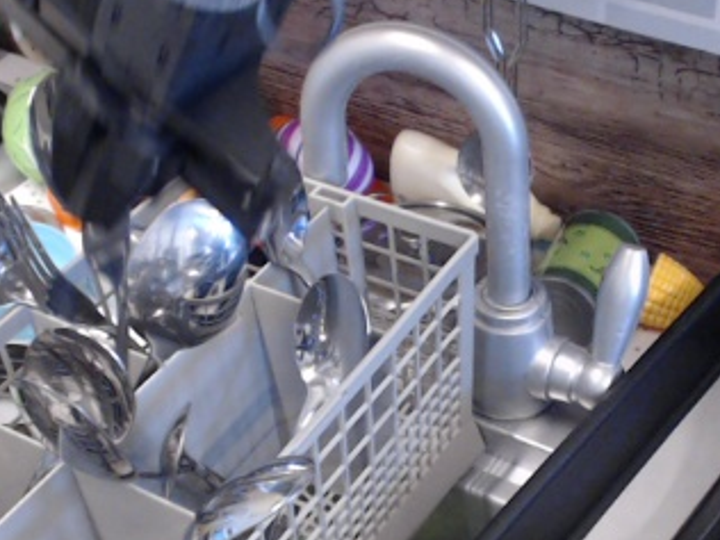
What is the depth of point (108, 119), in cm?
40.7
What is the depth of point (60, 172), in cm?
40.8
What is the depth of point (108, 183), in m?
0.397
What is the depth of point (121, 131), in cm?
38.1
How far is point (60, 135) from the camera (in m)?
0.397
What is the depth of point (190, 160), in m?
0.387
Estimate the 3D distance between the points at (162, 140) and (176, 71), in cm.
2.5
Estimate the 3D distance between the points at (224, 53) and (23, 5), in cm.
6.2
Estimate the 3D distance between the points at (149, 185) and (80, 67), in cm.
3.6
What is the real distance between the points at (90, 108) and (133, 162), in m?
0.020
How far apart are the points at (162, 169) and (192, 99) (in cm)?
2.6
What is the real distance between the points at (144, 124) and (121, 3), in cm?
3.5
